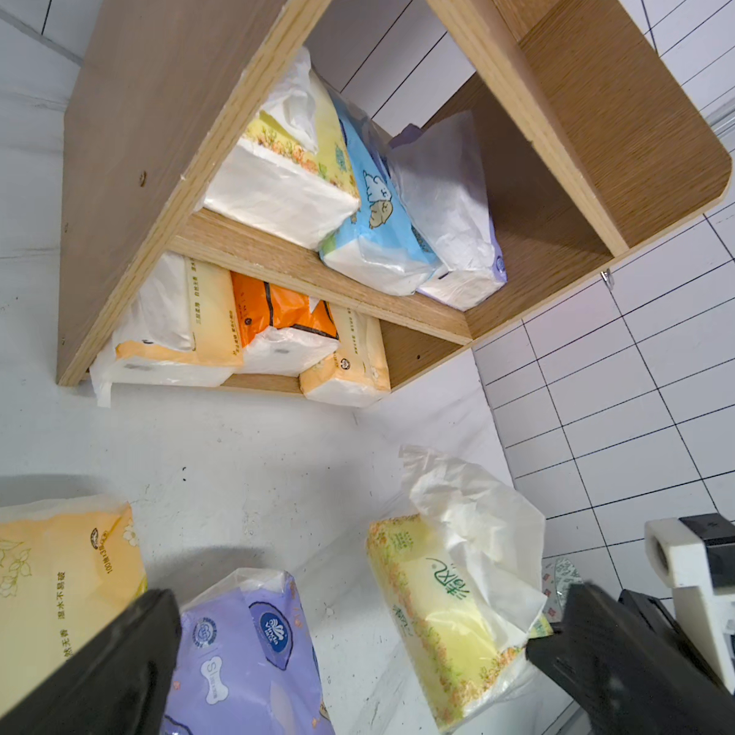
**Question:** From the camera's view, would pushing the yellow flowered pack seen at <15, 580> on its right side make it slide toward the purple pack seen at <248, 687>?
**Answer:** no

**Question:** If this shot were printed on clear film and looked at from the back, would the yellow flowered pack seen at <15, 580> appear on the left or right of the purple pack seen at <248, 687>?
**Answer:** right

